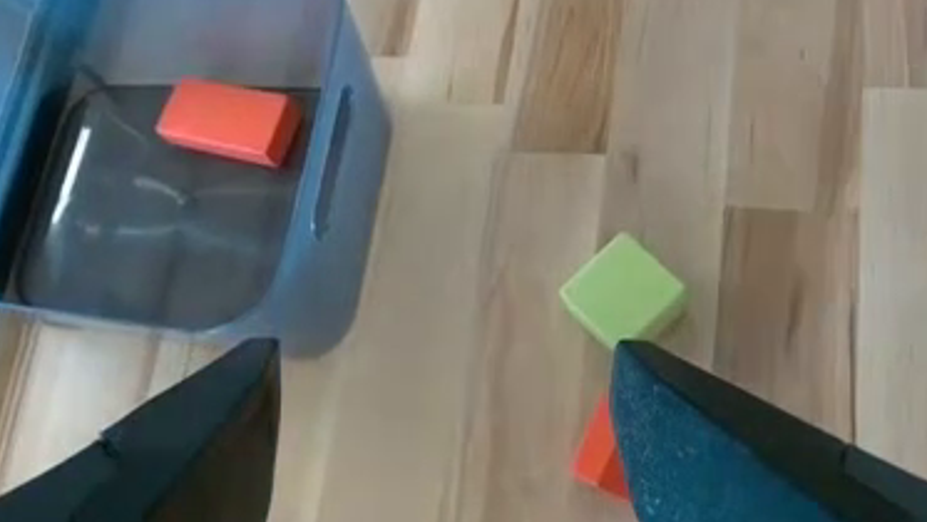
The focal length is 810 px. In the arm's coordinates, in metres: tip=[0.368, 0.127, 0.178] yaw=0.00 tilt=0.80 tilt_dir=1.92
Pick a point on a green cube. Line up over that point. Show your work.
Green cube: at (622, 292)
Going straight down, the gripper lands at: (598, 488)
Error right in the picture ≈ 0.015 m
Error up in the picture ≈ 0.062 m
Picture right, in the arm's axes = (cos(yaw), sin(yaw)) = (cos(0.00), sin(0.00)) = (1.000, 0.000)
Picture up, in the arm's axes = (-sin(yaw), cos(yaw)) = (0.000, 1.000)
Move = error right × picture right + error up × picture up = 0.015 × (1.000, 0.000) + 0.062 × (0.000, 1.000) = (0.015, 0.062) m
Target = tip + move = (0.368, 0.127) + (0.015, 0.062) = (0.383, 0.189) m
Distance to move = √(0.015² + 0.062²) = 0.064 m
Lined up before moving (within 0.02 m)? 0.064 ≥ 0.02, so no
